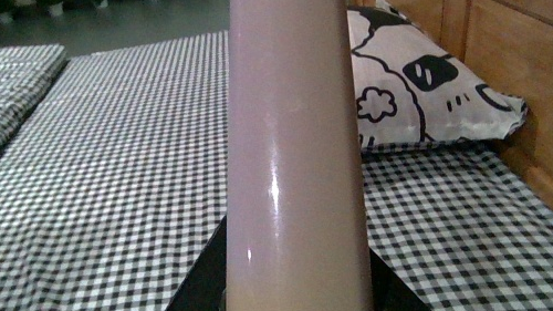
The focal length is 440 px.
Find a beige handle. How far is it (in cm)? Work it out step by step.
Pixel: (292, 133)
Endpoints: (228, 124), (355, 118)
Size in the image = sqrt((355 - 228)**2 + (124 - 118)**2) = 127 px
True size ~ 2.4 cm
Distance from the camera = focal length * true size / size in the image = 440 * 2.4 / 127 = 8.3 cm
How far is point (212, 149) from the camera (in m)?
0.915
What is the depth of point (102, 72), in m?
1.408
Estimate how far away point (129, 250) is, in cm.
69.3
